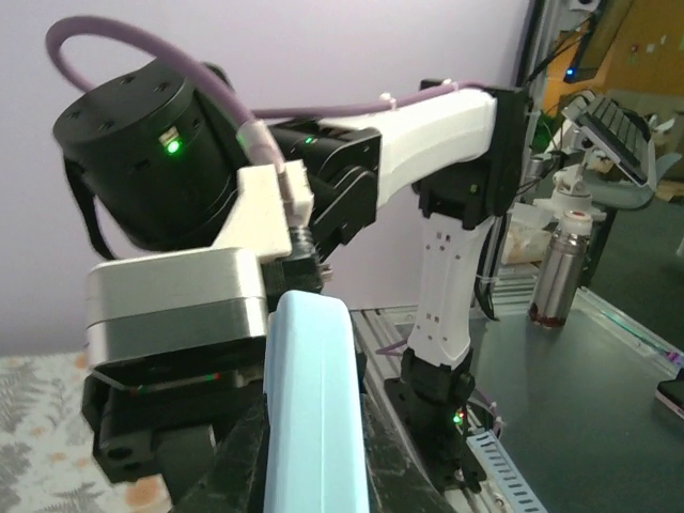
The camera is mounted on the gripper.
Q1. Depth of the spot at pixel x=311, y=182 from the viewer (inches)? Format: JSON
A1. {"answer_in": 9.0}

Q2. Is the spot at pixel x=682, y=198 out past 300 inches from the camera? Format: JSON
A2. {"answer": false}

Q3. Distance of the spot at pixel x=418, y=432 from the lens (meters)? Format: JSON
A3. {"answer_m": 0.645}

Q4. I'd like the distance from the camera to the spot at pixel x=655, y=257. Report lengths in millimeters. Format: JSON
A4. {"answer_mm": 3482}

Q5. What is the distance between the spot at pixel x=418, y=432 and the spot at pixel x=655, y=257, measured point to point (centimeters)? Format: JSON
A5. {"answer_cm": 355.3}

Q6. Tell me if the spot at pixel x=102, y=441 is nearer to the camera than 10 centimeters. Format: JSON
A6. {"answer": false}

